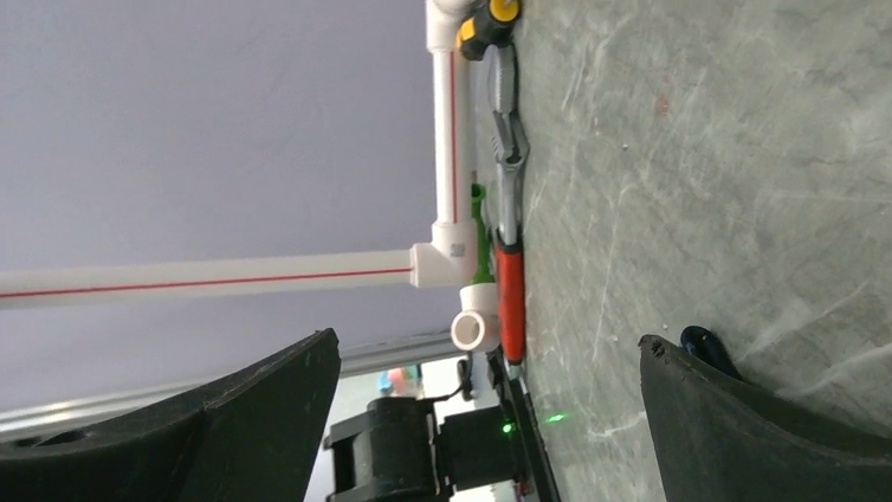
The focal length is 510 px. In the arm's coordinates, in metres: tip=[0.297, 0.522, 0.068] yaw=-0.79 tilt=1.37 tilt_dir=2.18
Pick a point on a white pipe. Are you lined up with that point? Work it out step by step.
White pipe: at (50, 288)
Spot straight below the gripper: (667, 314)
Gap right in the picture ≈ -0.205 m
Gap up in the picture ≈ -0.109 m (as if seen from straight overhead; perspective puts the point's pixel above the landing spot)
Picture right, in the arm's axes = (cos(yaw), sin(yaw)) = (cos(-0.79), sin(-0.79)) = (0.704, -0.710)
Picture up, in the arm's axes = (-sin(yaw), cos(yaw)) = (0.710, 0.704)
Move = gap right * picture right + gap up * picture up = -0.205 * (0.704, -0.710) + (-0.109) * (0.710, 0.704) = (-0.222, 0.069) m
New position = tip + move = (0.297, 0.522) + (-0.222, 0.069) = (0.075, 0.591) m
Length of the move = sqrt((-0.222)^2 + 0.069^2) = 0.232 m
Lined up (within 0.02 m)? 0.232 >= 0.02, so no
